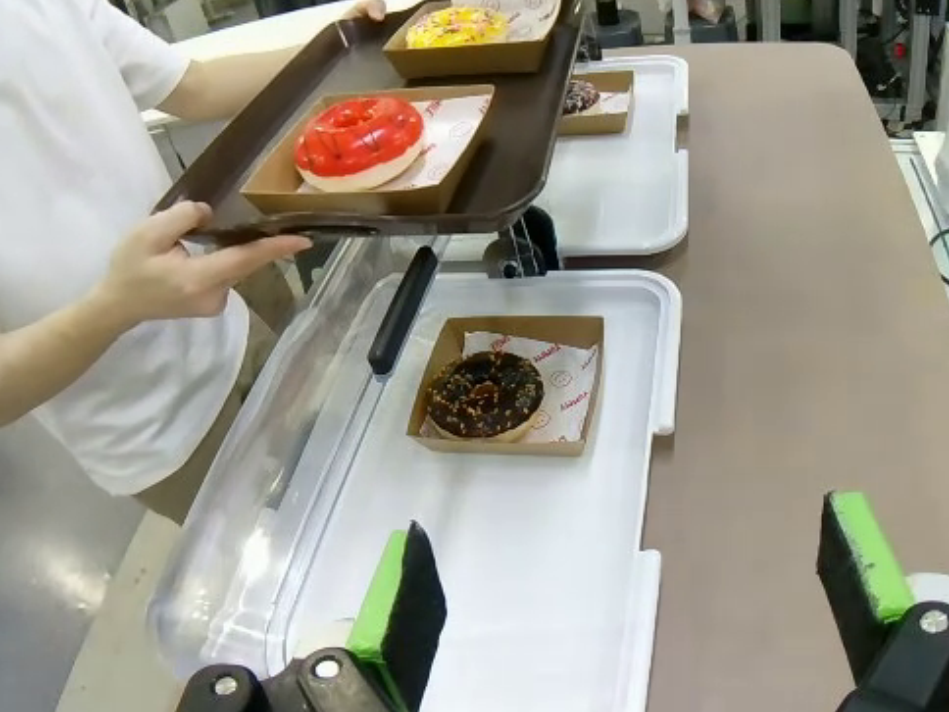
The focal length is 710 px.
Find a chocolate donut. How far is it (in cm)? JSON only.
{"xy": [483, 395], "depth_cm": 55.6}
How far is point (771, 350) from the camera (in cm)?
58.4
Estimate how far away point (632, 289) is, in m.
0.631
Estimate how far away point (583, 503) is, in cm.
50.0
